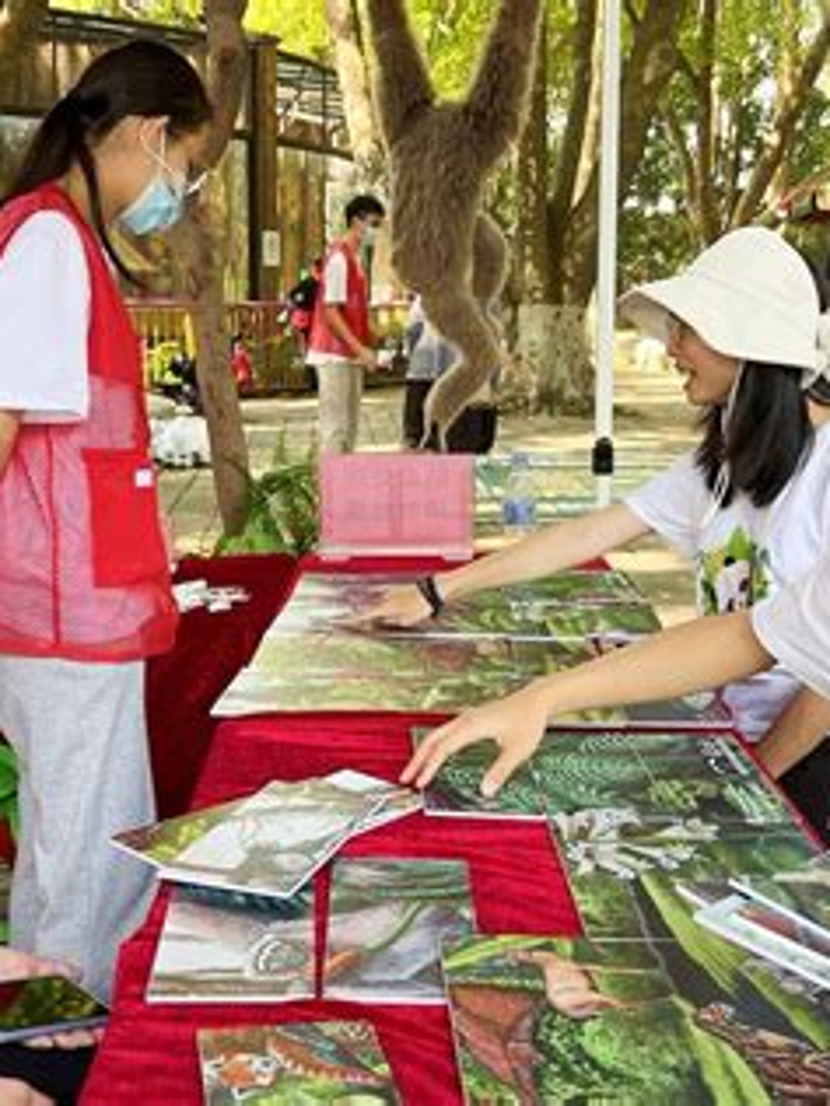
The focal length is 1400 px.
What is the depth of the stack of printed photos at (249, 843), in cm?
144.9
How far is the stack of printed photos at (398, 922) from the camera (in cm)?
127.1
